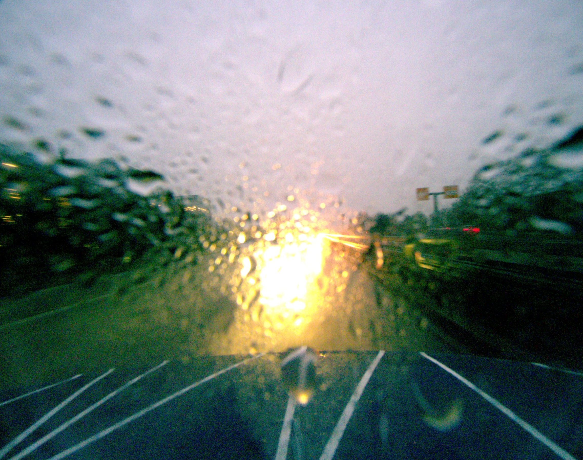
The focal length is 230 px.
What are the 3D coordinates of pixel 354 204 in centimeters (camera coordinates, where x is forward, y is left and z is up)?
(2387, -674, 265)

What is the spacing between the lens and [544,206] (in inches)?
1030

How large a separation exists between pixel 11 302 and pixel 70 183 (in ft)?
82.1

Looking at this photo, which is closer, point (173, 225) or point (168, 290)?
point (168, 290)

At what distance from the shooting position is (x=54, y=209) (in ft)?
83.6

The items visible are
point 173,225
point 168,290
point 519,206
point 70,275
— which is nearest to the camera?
point 168,290

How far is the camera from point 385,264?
33.9 ft

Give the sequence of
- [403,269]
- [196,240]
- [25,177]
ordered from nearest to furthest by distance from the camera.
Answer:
[403,269], [25,177], [196,240]

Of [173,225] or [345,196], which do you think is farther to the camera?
[173,225]

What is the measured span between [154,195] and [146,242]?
13351mm

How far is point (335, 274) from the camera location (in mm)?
9209

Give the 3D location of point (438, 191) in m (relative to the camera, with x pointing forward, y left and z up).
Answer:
(33.01, -21.93, 5.67)

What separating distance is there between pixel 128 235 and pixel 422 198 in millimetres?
40344

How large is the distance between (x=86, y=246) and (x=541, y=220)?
52263 mm

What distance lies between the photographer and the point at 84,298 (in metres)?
7.27

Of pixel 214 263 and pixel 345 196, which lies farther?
pixel 345 196

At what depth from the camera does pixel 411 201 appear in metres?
33.5

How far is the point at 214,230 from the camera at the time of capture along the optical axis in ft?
202

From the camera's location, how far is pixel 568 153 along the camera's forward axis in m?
27.1

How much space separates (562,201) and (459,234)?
86.0ft

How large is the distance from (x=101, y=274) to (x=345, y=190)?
20245mm

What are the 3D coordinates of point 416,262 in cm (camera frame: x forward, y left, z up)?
(646, -366, -95)

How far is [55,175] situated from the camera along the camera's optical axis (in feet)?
76.9
